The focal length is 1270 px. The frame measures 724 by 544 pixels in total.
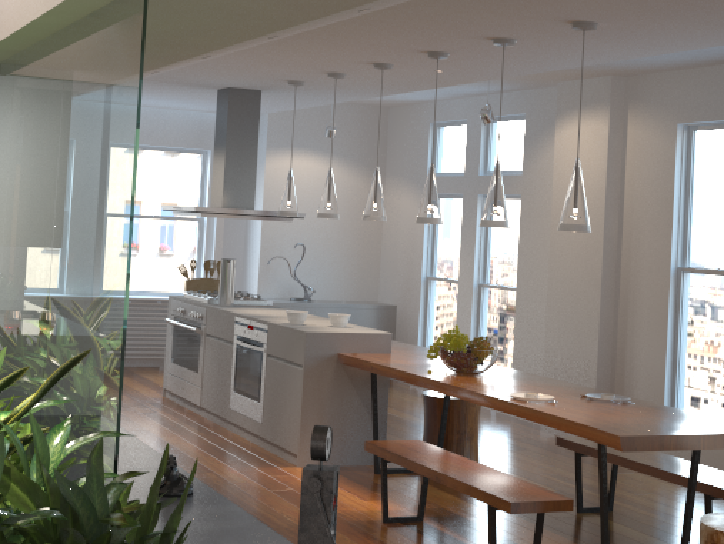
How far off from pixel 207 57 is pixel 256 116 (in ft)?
8.64

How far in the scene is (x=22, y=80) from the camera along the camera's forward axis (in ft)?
19.9

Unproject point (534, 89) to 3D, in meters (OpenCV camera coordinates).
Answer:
(1.43, -1.51, 10.37)

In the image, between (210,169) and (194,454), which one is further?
(210,169)

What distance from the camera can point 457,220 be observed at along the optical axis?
38.4 ft

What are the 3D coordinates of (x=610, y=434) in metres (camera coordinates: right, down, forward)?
(1.04, 0.68, 5.37)

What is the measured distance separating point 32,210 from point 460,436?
3454mm

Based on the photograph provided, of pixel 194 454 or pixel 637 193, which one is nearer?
pixel 194 454

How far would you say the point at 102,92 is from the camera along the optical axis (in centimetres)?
458

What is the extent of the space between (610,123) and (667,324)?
1.54 metres

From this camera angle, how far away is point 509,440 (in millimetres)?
9360

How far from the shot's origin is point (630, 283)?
9173 millimetres

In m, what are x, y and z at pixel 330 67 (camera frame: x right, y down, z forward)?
(-0.21, -1.34, 8.24)

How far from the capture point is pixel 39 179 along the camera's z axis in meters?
5.55

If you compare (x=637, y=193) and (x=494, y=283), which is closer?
(x=637, y=193)

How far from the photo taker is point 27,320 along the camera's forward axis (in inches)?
221

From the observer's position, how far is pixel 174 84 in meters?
9.94

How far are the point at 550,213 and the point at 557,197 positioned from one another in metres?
0.33

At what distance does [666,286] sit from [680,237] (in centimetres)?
35

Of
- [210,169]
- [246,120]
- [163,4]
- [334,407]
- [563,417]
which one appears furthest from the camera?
[210,169]

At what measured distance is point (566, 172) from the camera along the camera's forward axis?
9719 mm

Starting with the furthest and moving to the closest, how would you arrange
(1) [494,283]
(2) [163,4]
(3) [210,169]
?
(3) [210,169], (1) [494,283], (2) [163,4]

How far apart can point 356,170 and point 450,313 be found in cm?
192
